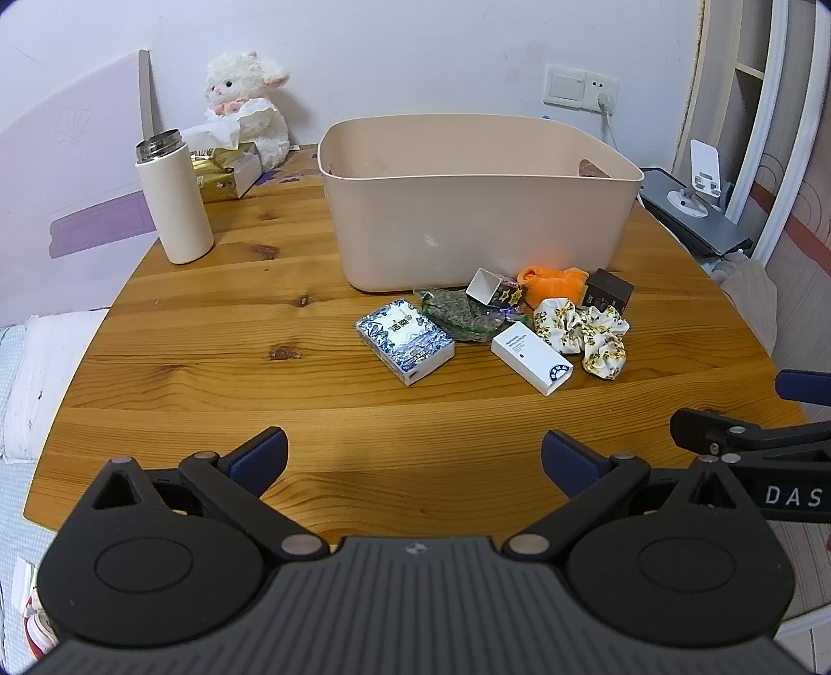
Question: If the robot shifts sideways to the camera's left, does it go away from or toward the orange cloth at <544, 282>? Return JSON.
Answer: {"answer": "away from"}

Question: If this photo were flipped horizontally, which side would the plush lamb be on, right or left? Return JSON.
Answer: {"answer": "right"}

